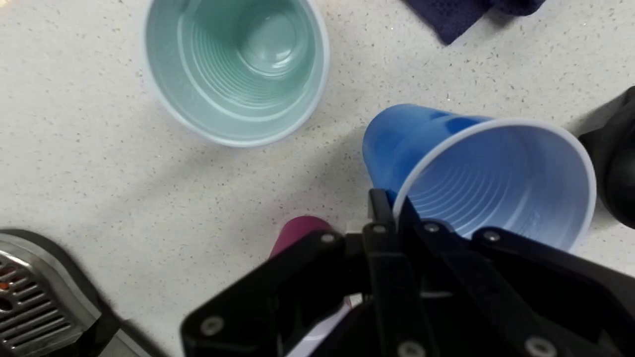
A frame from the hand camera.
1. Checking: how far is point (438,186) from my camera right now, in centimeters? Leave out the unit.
23.7
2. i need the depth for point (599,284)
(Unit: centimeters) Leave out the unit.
9.6
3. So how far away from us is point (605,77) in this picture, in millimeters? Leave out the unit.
296
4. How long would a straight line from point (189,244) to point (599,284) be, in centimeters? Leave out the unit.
34.9
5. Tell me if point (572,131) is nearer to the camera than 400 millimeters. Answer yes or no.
Yes.
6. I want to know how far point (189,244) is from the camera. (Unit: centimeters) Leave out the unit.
37.4
